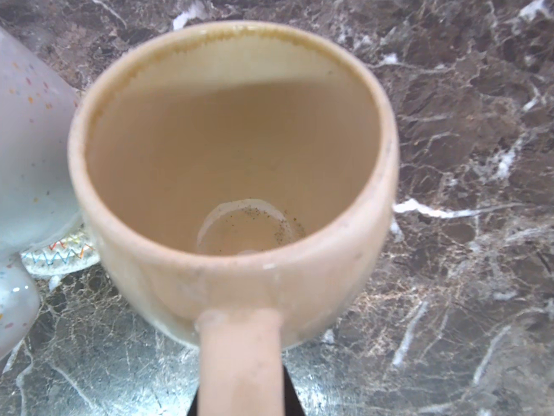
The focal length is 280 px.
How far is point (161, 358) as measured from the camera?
0.16m

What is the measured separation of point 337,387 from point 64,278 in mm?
180

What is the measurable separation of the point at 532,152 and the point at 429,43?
0.09m

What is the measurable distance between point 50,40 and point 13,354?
0.585ft

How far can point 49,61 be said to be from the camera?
157mm

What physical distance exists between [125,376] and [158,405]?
0.03 m

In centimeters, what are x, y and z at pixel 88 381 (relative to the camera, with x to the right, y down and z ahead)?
(-11.5, 9.9, 15.6)

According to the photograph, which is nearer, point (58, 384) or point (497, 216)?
point (58, 384)

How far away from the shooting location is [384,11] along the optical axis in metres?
0.19

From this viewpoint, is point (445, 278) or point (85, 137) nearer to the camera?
point (85, 137)

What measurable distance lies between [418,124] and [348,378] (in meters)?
0.15

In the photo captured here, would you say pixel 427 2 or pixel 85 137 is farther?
pixel 427 2

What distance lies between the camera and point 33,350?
0.15 meters

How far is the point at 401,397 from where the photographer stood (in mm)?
186

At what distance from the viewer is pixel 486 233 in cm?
19.8

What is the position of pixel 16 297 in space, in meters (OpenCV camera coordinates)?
(-0.110, 0.035, 0.105)

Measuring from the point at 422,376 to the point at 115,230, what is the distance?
205 mm

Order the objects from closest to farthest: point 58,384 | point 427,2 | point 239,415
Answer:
point 239,415 < point 58,384 < point 427,2

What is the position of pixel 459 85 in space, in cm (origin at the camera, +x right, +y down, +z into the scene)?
(11.2, -7.1, 19.7)

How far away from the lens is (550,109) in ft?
0.68

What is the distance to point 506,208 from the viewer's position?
0.656 feet

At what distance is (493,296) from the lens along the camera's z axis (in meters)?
0.20

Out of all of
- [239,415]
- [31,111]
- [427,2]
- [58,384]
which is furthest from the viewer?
[427,2]
